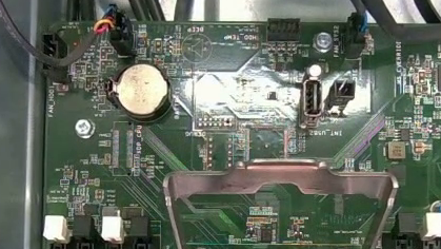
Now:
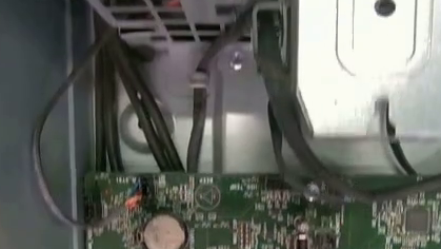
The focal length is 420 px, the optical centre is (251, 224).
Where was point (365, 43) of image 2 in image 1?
out of view
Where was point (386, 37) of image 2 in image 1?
out of view
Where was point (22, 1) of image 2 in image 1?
out of view
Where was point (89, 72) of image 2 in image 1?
out of view
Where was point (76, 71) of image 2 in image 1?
out of view
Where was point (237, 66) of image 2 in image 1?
out of view
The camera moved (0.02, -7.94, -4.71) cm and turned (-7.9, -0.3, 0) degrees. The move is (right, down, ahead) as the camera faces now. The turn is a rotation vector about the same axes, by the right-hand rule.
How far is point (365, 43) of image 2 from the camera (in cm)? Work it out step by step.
Match in image 1: out of view, so can't triangulate
Depth: about 11.7 cm
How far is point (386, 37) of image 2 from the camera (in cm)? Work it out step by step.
Match in image 1: out of view, so can't triangulate
Depth: about 11.7 cm
